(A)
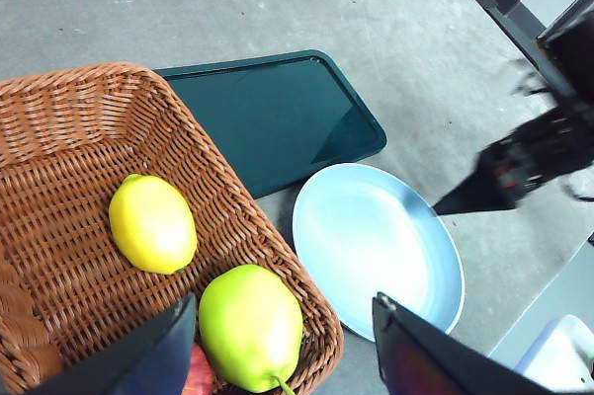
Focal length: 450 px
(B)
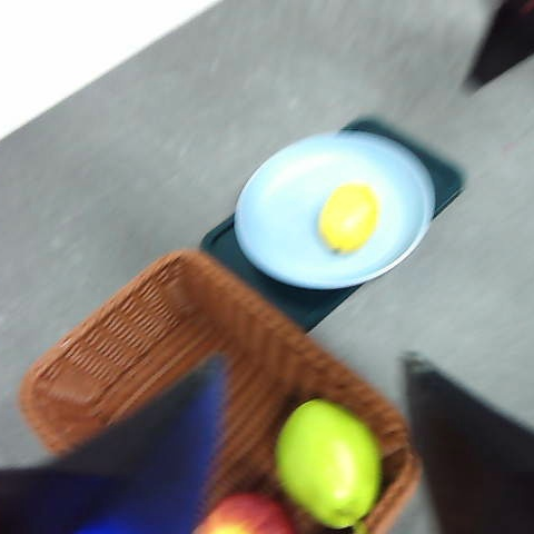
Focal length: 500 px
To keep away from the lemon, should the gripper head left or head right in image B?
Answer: left
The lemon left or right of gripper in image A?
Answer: left
